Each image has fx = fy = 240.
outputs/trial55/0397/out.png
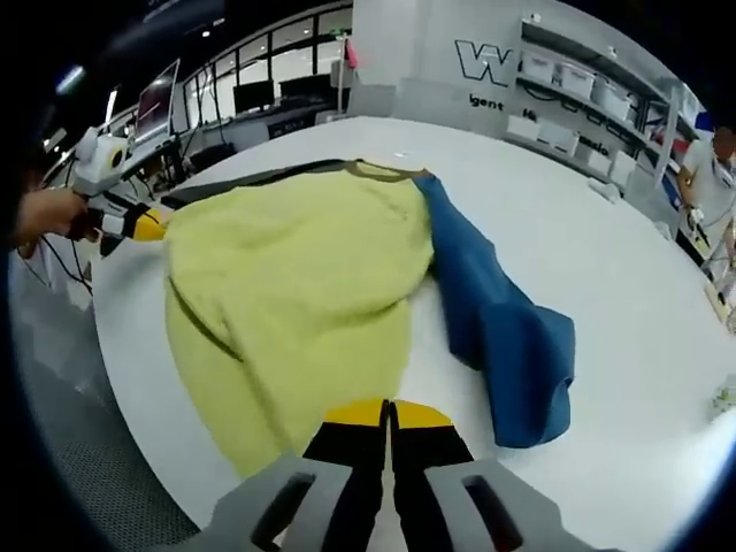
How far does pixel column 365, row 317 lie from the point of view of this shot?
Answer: 17.0 cm.
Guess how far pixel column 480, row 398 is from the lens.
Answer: 12.9 cm.
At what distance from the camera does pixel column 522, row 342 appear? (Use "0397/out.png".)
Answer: 12.0 cm.
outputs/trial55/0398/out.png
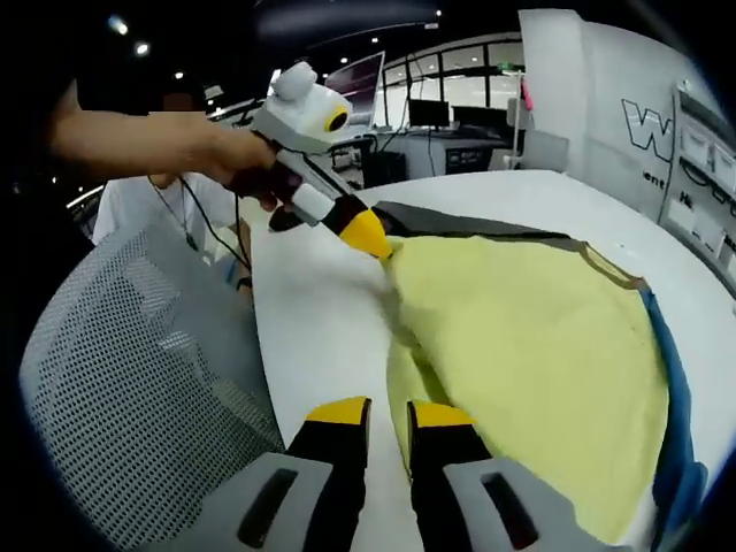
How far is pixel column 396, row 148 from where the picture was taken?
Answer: 234.0 cm.
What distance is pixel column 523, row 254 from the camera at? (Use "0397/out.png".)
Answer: 23.1 cm.
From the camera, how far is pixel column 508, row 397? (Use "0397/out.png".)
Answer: 10.6 cm.
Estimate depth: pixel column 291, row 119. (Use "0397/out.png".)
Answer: 175.2 cm.
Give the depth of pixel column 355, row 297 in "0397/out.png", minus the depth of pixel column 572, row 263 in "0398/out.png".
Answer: -8.3 cm.
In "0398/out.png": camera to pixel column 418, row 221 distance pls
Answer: 34.3 cm.
